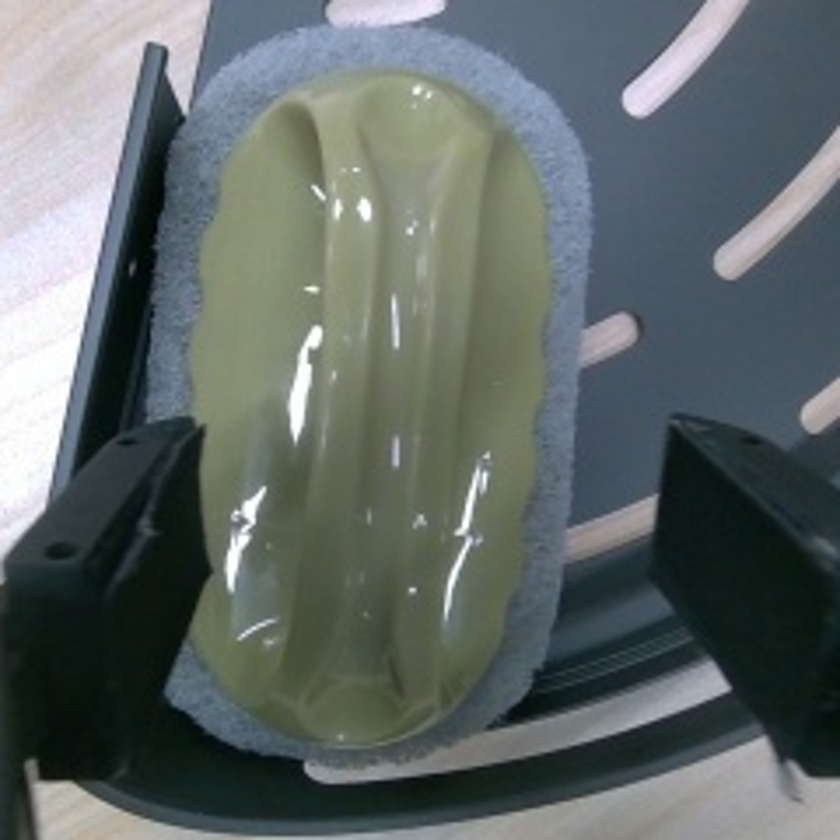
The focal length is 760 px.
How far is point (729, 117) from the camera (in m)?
0.165
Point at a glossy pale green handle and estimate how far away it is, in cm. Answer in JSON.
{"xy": [369, 376], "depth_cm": 10.2}
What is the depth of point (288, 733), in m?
0.128
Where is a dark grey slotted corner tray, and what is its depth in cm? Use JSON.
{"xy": [750, 341], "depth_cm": 16.9}
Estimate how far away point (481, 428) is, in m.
0.129
